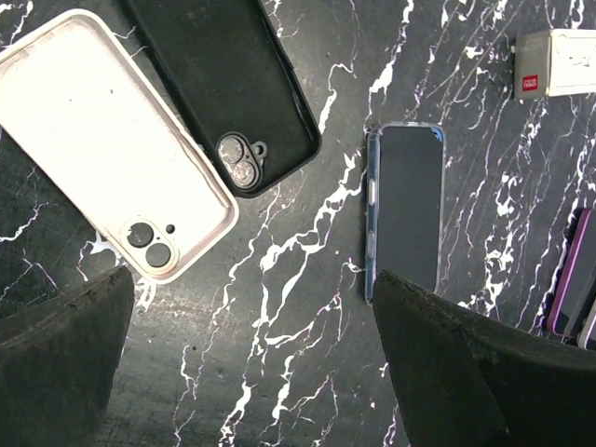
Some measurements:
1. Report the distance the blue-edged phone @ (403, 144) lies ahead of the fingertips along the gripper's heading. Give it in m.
roughly 0.167 m
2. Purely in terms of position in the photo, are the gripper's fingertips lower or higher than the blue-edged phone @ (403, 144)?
lower
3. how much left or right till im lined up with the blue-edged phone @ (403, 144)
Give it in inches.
right: 4.5 in
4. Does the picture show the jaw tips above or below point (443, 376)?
above
